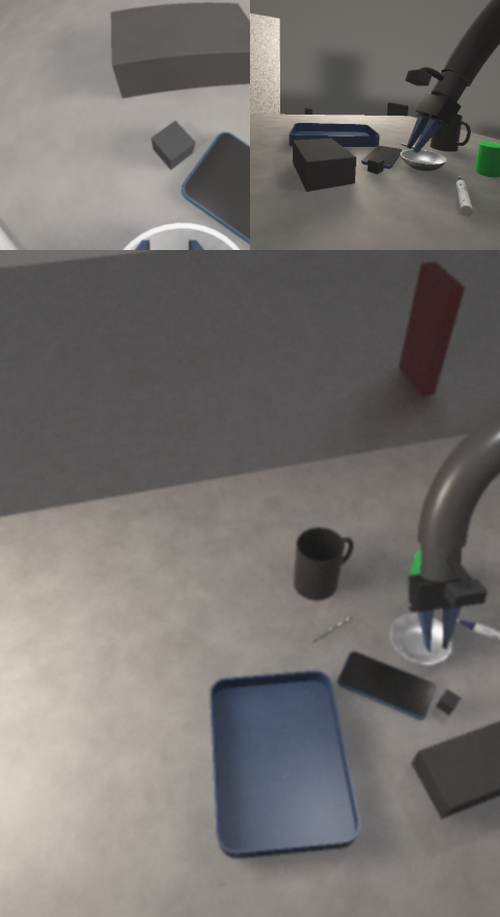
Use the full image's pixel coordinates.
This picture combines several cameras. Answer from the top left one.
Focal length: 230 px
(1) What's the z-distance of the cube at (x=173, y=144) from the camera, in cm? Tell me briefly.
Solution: Looking through the camera, the cube at (x=173, y=144) is about 17.2 cm away.
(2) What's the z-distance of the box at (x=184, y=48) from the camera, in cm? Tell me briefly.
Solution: Looking through the camera, the box at (x=184, y=48) is about 18.5 cm away.
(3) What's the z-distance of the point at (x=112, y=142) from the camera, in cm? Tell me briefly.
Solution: Looking through the camera, the point at (x=112, y=142) is about 21.0 cm away.
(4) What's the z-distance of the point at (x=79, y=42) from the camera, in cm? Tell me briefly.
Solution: Looking through the camera, the point at (x=79, y=42) is about 29.1 cm away.
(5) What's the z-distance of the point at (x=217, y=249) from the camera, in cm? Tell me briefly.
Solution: Looking through the camera, the point at (x=217, y=249) is about 13.7 cm away.
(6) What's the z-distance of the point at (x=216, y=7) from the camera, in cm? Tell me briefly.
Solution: Looking through the camera, the point at (x=216, y=7) is about 21.2 cm away.
